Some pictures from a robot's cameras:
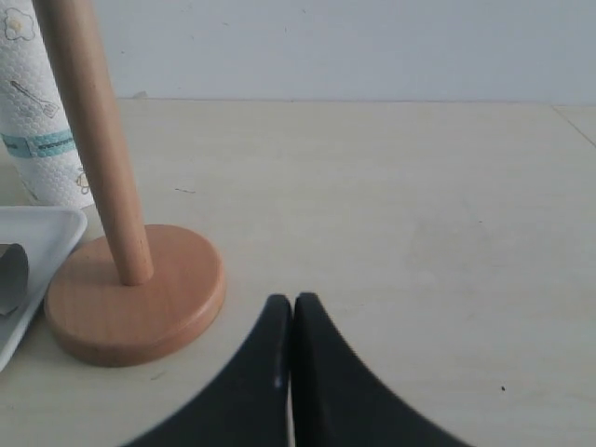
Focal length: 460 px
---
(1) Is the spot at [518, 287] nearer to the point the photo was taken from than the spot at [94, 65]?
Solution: No
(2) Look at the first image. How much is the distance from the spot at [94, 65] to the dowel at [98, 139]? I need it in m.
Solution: Straight line: 0.04 meters.
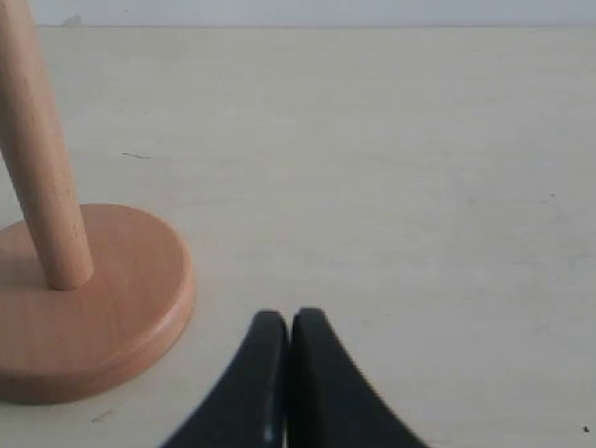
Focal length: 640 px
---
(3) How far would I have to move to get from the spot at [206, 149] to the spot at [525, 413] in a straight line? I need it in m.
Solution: roughly 0.28 meters
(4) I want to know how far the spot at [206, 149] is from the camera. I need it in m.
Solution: Maybe 0.48 meters.
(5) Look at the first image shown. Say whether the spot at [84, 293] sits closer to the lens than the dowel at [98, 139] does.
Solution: No
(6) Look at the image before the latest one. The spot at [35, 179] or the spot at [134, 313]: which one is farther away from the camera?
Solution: The spot at [35, 179], I'd say.
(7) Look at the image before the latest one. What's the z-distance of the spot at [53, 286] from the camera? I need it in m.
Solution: Somewhere near 0.34 meters.
